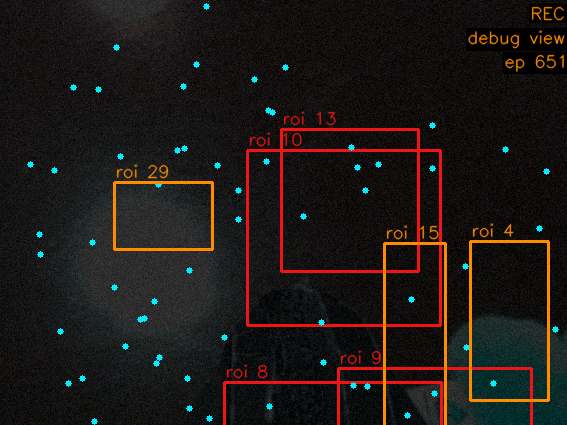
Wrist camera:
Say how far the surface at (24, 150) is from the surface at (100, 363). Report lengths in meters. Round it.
Roughly 0.11 m in a straight line.
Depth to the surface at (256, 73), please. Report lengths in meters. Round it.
About 0.27 m.
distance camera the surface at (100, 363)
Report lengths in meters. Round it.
Its depth is about 0.20 m.
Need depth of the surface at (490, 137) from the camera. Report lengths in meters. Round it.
Somewhere near 0.23 m.
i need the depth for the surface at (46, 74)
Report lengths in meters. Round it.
Around 0.29 m.
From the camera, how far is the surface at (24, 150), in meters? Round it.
That's 0.26 m.
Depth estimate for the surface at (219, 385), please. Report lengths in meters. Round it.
Maybe 0.08 m.
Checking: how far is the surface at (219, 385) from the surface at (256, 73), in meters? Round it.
That's roughly 0.20 m.
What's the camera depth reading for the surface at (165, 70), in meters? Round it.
It's 0.28 m away.
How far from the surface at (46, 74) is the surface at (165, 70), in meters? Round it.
Estimated: 0.06 m.
